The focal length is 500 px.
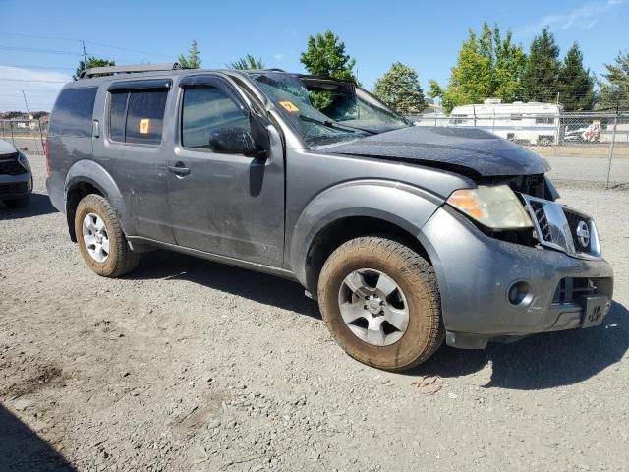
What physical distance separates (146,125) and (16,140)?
32248mm

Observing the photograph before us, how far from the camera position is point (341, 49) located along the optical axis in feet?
87.6

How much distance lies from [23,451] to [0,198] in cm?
767

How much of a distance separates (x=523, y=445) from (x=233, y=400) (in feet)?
5.12

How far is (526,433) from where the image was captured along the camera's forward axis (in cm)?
254

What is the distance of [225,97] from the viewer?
3.79 metres

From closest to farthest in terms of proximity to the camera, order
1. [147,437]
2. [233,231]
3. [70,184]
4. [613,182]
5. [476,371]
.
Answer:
[147,437] → [476,371] → [233,231] → [70,184] → [613,182]

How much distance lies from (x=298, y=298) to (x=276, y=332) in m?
0.75

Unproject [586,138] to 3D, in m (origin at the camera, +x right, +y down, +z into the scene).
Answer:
(14.58, -5.25, 26.67)

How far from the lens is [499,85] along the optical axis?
138 feet

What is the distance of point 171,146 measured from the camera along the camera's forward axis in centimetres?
405

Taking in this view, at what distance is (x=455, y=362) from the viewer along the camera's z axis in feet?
10.8

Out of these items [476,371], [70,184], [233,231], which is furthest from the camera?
[70,184]

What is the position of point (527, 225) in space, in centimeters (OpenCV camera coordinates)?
(117, -6, 274)

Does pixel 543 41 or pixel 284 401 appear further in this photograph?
pixel 543 41

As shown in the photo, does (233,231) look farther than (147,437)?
Yes

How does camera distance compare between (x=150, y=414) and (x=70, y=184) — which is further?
(x=70, y=184)

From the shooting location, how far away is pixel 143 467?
2.33 m

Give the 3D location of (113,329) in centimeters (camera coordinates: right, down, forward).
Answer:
(-157, 73, 388)

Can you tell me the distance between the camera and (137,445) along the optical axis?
2482 mm

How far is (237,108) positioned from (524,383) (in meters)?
2.70

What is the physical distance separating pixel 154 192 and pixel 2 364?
1.68m

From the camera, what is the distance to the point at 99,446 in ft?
8.13
